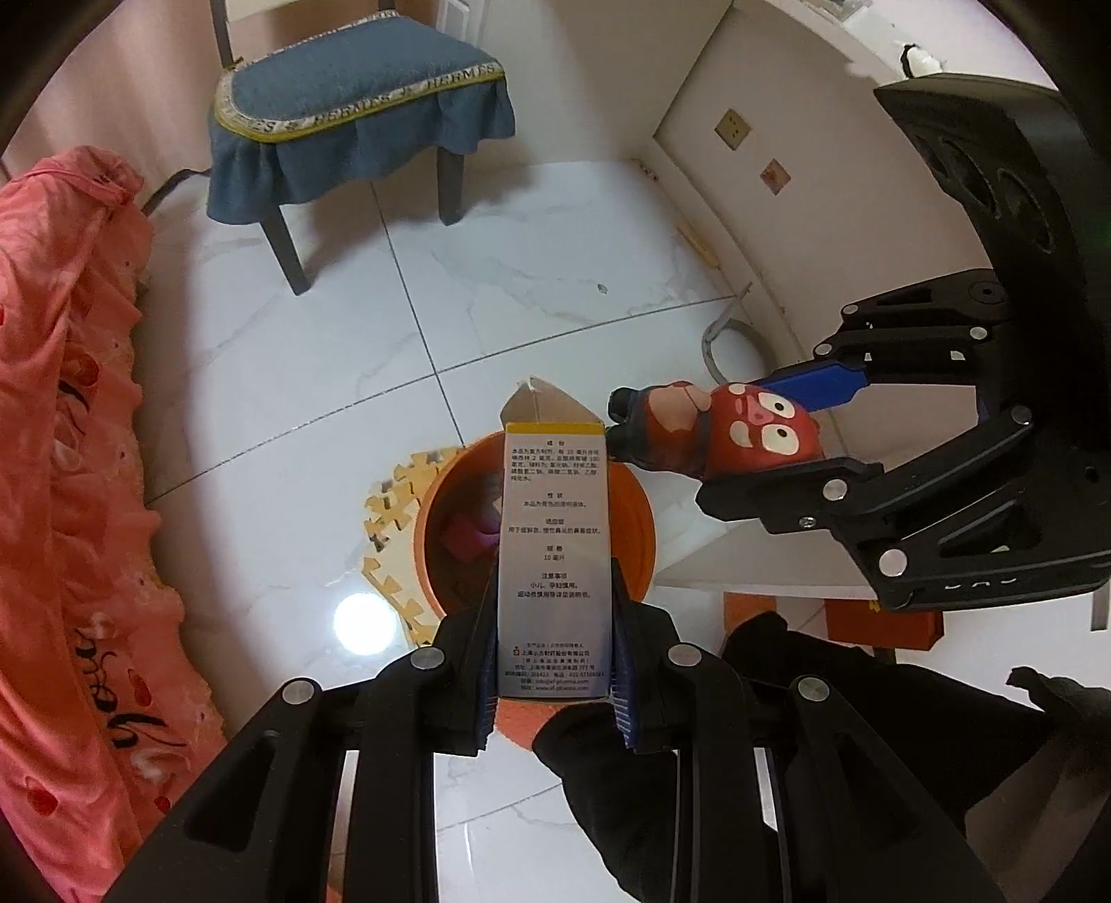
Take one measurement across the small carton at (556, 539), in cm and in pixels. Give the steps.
Real span ≈ 2.3 cm
Edges: (500, 539), (609, 539)
Apparent span = 609 - 500 = 109 px
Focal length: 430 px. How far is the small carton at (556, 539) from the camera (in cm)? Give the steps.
Distance from the camera = focal length * real span / apparent span = 430 * 2.3 / 109 = 9.1 cm
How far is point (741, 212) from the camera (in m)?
0.740
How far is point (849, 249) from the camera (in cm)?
55.0
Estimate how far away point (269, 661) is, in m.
0.532
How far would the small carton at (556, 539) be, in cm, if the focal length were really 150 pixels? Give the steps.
Distance from the camera = focal length * real span / apparent span = 150 * 2.3 / 109 = 3.2 cm
